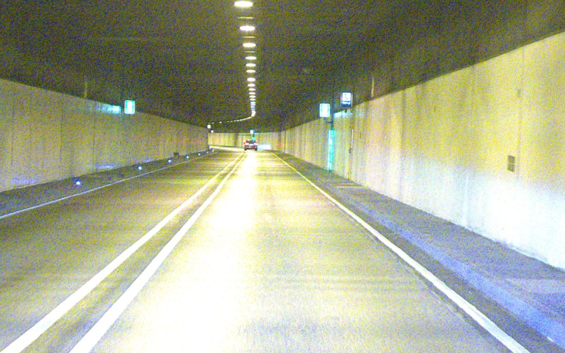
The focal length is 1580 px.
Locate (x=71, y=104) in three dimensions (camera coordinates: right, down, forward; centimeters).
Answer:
(-653, -221, 4878)

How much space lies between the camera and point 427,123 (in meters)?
34.0

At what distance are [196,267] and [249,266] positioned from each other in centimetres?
63

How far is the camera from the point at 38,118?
41.9 meters

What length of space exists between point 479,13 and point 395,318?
13.5 meters

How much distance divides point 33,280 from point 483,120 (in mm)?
10283

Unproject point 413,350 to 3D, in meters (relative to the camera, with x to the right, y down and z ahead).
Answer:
(0.95, 1.26, 11.44)

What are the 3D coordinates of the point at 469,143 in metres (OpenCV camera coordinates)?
(3.21, -0.57, 26.99)

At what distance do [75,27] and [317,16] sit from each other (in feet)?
28.7

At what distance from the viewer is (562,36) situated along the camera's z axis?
18.3 meters

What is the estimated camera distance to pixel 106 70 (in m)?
58.1

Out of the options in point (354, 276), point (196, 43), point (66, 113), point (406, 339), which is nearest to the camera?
point (406, 339)

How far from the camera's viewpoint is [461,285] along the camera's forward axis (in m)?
16.5

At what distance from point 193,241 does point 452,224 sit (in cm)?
497

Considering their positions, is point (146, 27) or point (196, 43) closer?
point (146, 27)

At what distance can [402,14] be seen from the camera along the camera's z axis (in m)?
41.6

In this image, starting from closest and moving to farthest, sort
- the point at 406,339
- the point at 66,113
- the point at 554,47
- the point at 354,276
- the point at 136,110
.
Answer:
1. the point at 406,339
2. the point at 354,276
3. the point at 554,47
4. the point at 66,113
5. the point at 136,110

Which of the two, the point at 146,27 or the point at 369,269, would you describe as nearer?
the point at 369,269

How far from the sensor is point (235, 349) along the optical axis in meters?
11.4

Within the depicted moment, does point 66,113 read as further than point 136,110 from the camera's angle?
No

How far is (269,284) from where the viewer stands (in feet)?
54.5

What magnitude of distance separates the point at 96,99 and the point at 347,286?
39663 mm

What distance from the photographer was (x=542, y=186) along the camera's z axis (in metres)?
19.3
